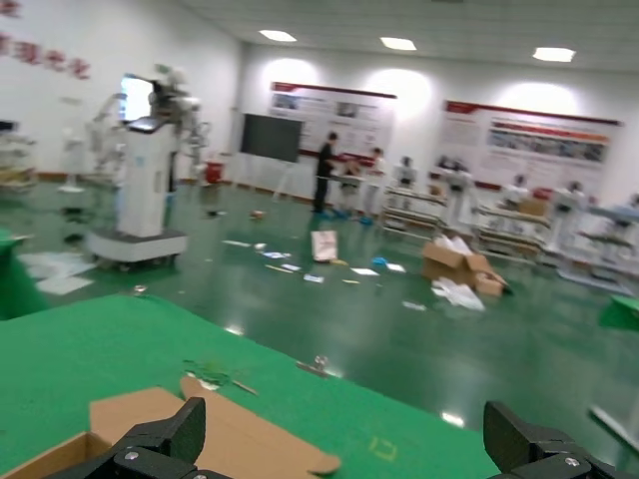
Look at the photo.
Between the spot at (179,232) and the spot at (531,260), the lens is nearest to the spot at (179,232).
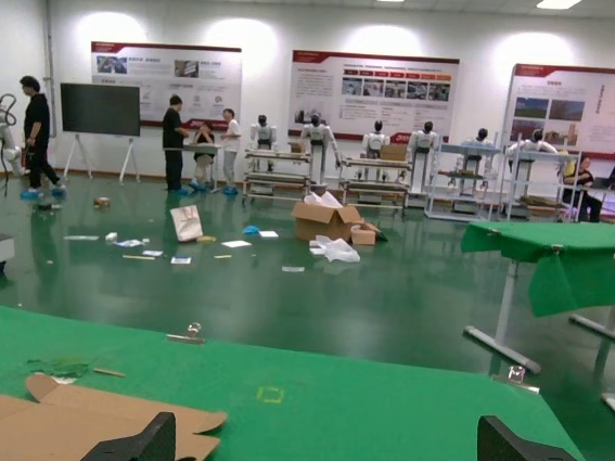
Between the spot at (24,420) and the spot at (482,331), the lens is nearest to the spot at (24,420).
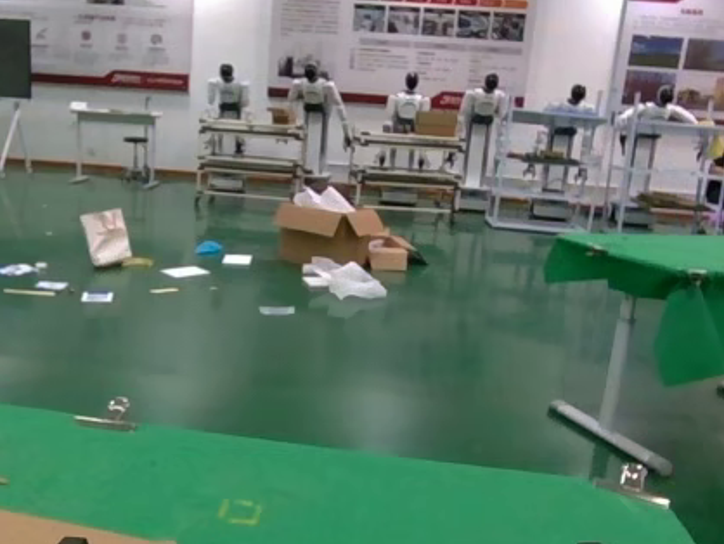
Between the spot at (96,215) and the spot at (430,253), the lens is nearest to the spot at (96,215).
